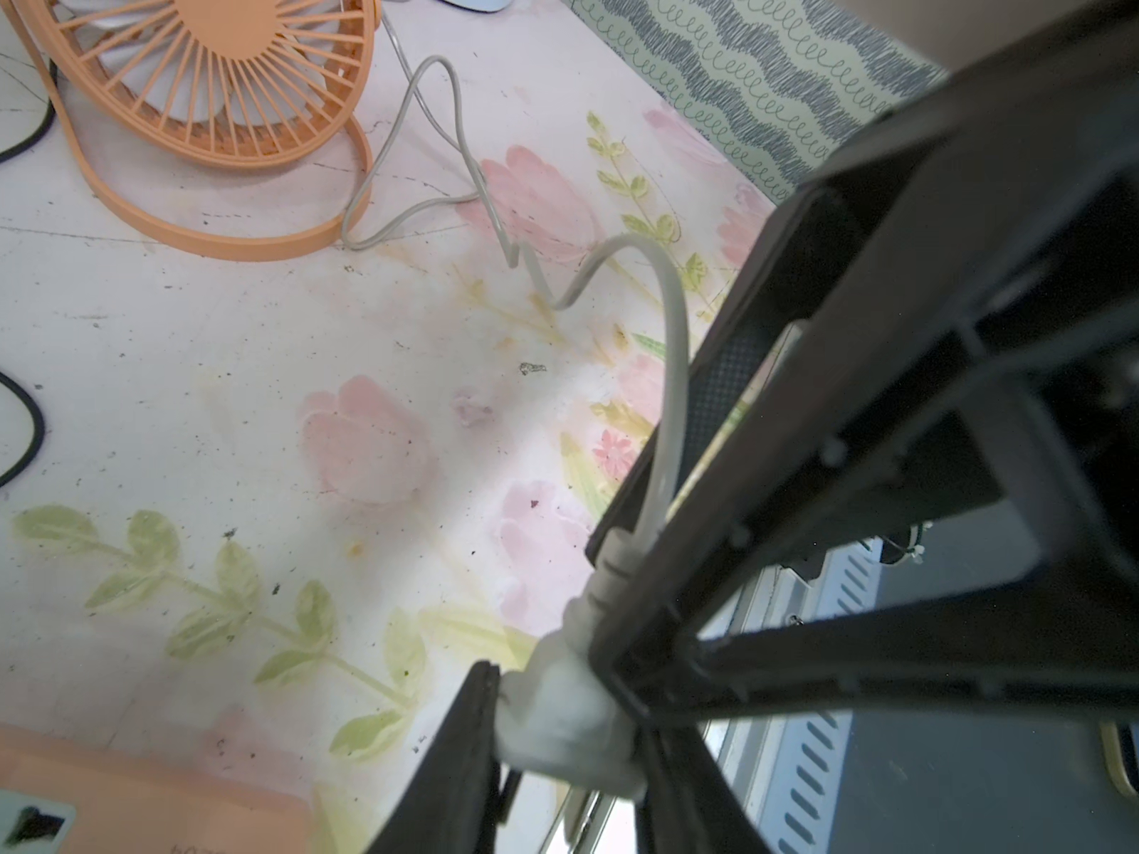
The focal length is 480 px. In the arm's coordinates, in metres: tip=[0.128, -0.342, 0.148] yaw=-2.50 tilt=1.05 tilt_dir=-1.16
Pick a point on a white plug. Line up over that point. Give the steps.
White plug: pixel (562, 719)
Where the gripper would land: (564, 687)
Offset right in the image ≈ -0.009 m
Offset up in the image ≈ -0.005 m
Image right, in the arm's axes = (cos(yaw), sin(yaw)) = (cos(-2.50), sin(-2.50)) = (-0.801, -0.598)
Image up, in the arm's axes = (-sin(yaw), cos(yaw)) = (0.598, -0.801)
Move = offset right × image right + offset up × image up = -0.009 × (-0.801, -0.598) + (-0.005) × (0.598, -0.801) = (0.004, 0.009) m
Target = tip + move = (0.128, -0.342) + (0.004, 0.009) = (0.132, -0.333) m
Length of the move = √(0.004² + 0.009²) = 0.010 m
Lined up before moving (within 0.02 m)? 0.010 < 0.02, so yes
